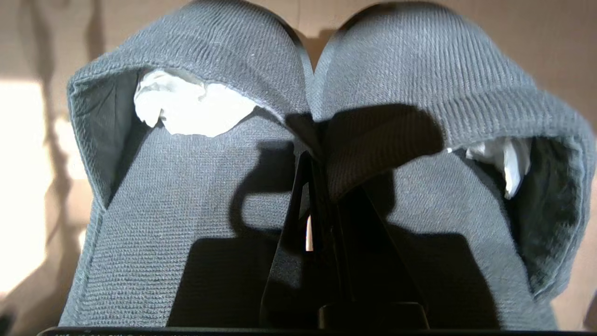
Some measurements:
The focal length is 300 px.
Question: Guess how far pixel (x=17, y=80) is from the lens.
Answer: 458 millimeters

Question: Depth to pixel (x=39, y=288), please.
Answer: 567 millimeters

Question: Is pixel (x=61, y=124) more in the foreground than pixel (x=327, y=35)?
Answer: No

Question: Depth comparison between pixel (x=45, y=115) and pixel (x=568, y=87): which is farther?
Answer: Pixel (x=45, y=115)

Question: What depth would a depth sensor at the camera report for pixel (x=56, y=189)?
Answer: 506 millimeters

